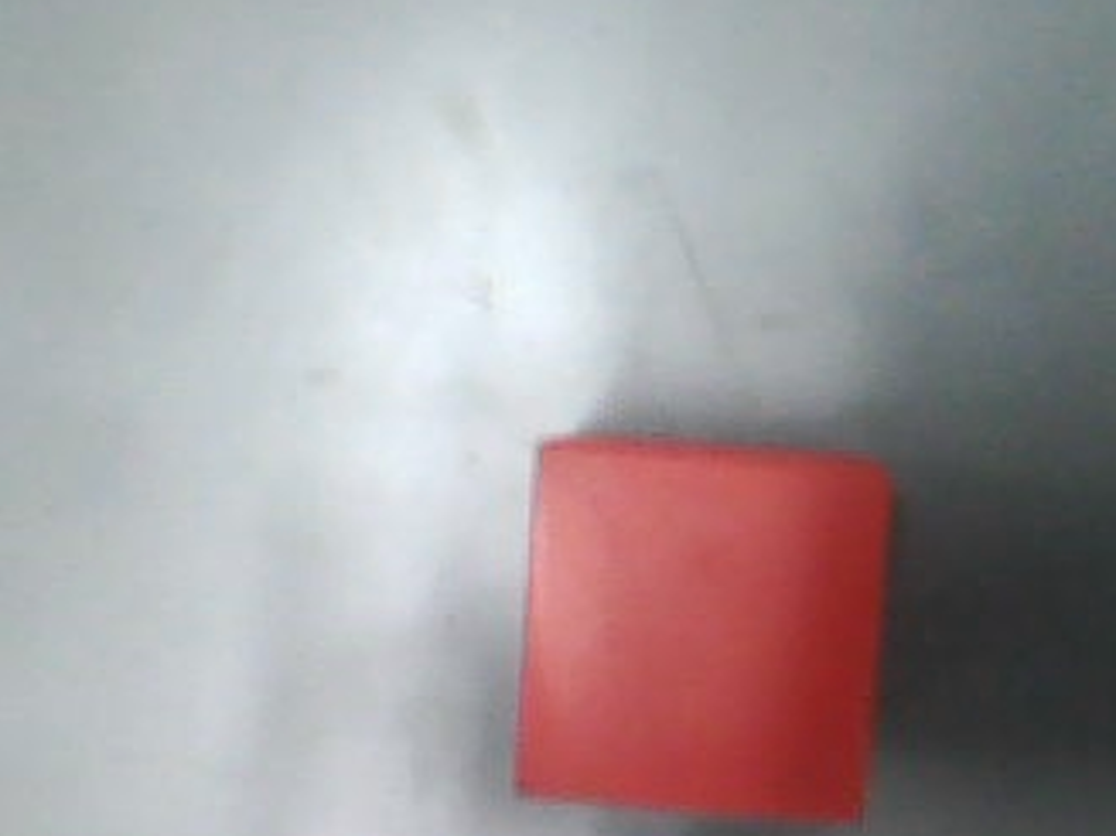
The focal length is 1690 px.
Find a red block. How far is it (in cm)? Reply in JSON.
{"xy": [711, 578], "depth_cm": 17.0}
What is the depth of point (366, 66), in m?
0.205
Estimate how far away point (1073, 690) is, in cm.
20.8
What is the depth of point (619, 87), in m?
0.203
